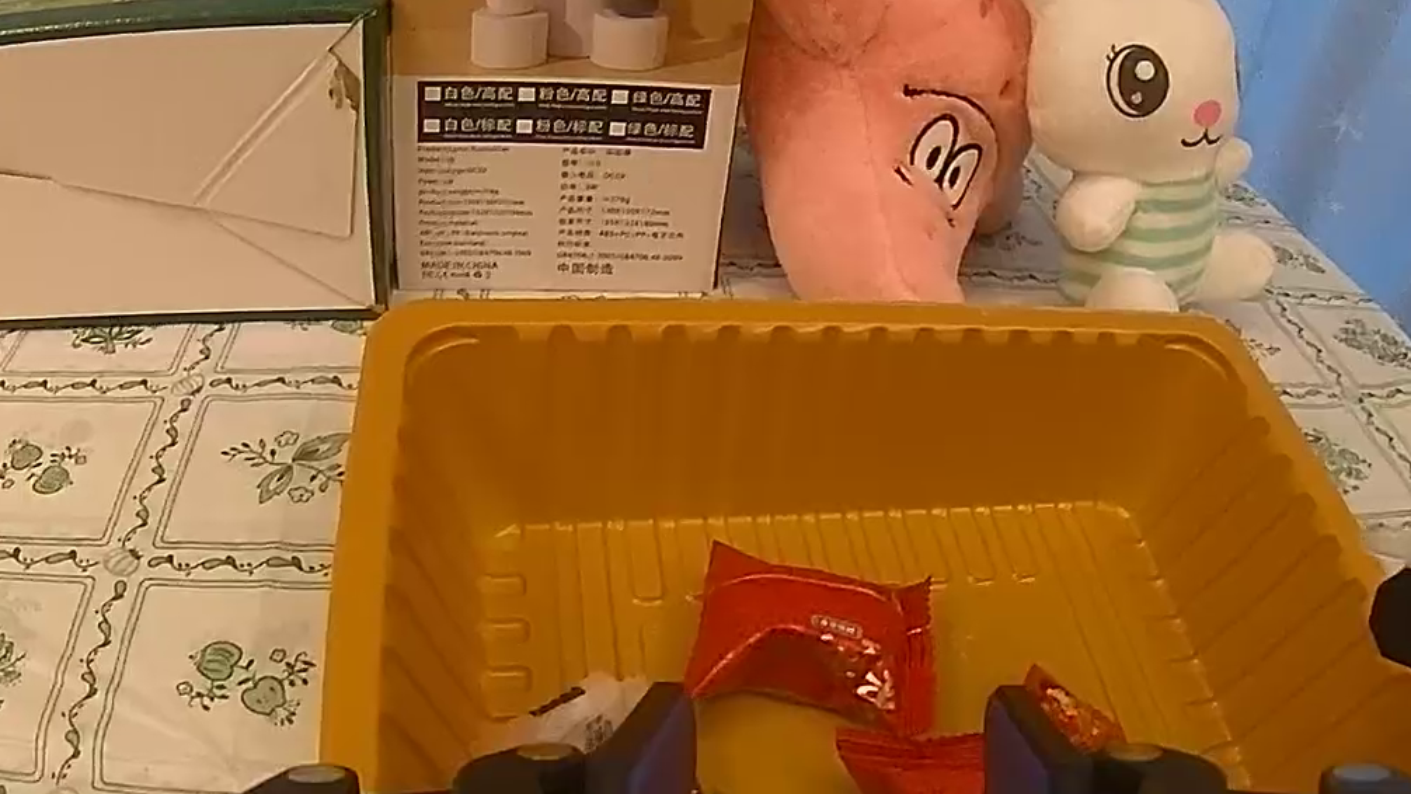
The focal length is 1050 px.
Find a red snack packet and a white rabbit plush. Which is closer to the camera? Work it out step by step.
Red snack packet: at (821, 638), depth ≈ 26.2 cm
White rabbit plush: at (1133, 62), depth ≈ 38.3 cm
Compare the depths: 26.2 < 38.3
Closer: red snack packet
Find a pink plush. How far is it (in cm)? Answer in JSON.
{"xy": [884, 93], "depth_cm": 40.1}
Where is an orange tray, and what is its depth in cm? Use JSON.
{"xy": [1110, 498], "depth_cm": 36.0}
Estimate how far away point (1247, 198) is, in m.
0.64
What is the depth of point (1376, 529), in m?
0.39
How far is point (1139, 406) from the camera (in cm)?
34.3
